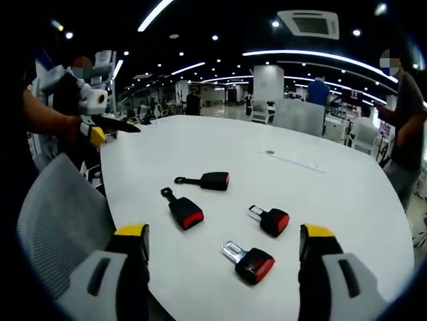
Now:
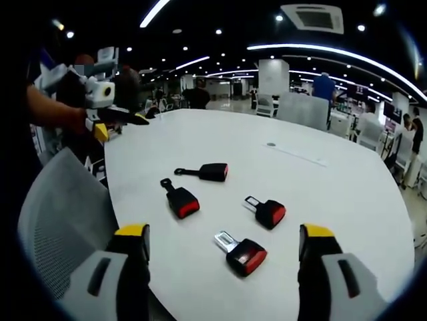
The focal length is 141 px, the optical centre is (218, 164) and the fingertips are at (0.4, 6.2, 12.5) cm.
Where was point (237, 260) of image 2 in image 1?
[247, 270]
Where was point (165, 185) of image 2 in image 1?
[165, 195]
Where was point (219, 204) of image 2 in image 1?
[222, 213]
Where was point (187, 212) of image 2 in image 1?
[191, 223]
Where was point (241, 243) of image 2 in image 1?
[249, 252]
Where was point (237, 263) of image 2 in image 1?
[248, 272]
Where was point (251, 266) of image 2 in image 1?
[261, 274]
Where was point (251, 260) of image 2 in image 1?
[261, 269]
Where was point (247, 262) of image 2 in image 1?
[257, 271]
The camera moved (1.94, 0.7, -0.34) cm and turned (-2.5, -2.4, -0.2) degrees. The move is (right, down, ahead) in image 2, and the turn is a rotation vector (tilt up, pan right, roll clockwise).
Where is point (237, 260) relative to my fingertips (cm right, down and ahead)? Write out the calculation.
In image 1: (247, 270)
Lens distortion: too large to triangulate
Depth by eye ≈ 16.2 cm
Right of the camera ≈ 2.6 cm
Down from the camera ≈ 13.4 cm
From the fingertips = (right, down, depth) - fingertips = (2.6, 13.4, 16.2) - (0.4, 6.2, 12.5) = (2.2, 7.2, 3.7) cm
Between the fingers? no
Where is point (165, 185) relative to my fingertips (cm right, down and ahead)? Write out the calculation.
In image 1: (165, 195)
Lens distortion: small
Corrected for the turn = (165, 195) rotated by (2.5, 2.4, 0.2) degrees = (172, 188)
Disparity in x = 172 - 165 = 7 px, too small to triangulate
Depth by eye ≈ 34.6 cm
Right of the camera ≈ -13.9 cm
Down from the camera ≈ 5.5 cm
From the fingertips = (right, down, depth) - fingertips = (-13.9, 5.5, 34.6) - (0.4, 6.2, 12.5) = (-14.3, -0.7, 22.1) cm
Between the fingers? no
